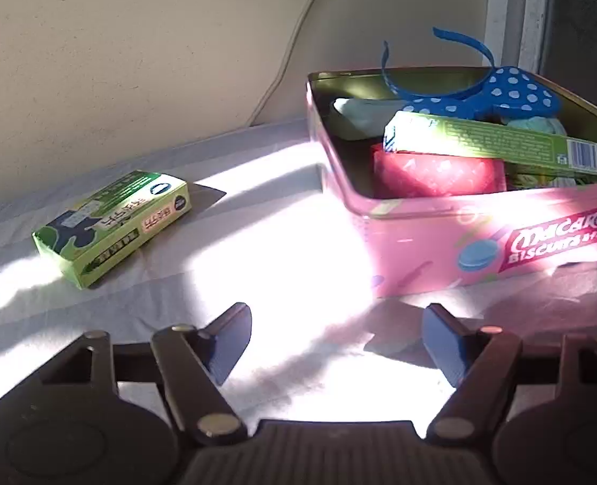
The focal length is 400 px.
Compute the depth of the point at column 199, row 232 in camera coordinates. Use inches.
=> 12.5
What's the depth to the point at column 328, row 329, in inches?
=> 9.1
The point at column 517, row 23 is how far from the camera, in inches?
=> 20.5
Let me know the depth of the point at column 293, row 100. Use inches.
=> 20.2
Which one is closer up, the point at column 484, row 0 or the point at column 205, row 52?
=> point at column 205, row 52
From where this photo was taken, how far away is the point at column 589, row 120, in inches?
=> 13.4
